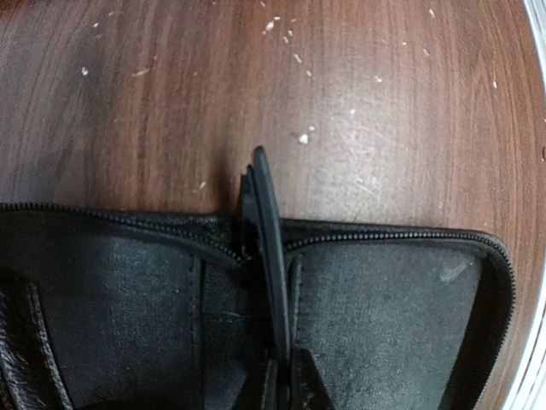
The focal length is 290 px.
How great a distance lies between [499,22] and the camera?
0.127 m

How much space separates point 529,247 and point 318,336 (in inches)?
6.02

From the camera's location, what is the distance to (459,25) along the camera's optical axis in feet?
0.387

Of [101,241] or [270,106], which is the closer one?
[101,241]

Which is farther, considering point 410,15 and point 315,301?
point 410,15

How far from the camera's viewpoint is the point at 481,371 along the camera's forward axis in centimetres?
8.4

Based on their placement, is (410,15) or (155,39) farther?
(410,15)

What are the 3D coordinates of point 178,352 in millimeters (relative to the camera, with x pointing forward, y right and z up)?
(86, -35, -47)

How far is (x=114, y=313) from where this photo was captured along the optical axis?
79 mm

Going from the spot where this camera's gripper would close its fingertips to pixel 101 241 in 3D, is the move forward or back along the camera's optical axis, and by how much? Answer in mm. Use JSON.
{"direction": "back", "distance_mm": 17}

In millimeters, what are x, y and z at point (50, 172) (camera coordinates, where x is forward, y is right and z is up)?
(83, -86, 15)

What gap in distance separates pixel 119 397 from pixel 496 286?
14.6cm

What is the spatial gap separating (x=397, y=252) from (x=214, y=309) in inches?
2.52

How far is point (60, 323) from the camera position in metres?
0.072

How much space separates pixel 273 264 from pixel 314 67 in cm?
7.6

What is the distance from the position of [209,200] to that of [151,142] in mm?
29

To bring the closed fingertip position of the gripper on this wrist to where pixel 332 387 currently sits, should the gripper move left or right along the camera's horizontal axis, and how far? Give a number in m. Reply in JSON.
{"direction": "right", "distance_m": 0.018}

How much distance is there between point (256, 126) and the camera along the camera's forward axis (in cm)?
9.8

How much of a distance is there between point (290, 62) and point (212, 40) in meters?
0.031

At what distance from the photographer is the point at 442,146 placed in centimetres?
11.5

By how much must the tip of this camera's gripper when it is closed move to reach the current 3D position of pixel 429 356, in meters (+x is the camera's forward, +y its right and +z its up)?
(0.000, 0.058, -0.003)

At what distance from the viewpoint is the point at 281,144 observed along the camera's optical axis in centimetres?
10.1

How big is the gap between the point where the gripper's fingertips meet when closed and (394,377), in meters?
0.045

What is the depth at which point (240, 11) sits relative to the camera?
0.095 metres

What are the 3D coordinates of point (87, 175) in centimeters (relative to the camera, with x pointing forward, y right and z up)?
(8.7, -6.9, 1.4)
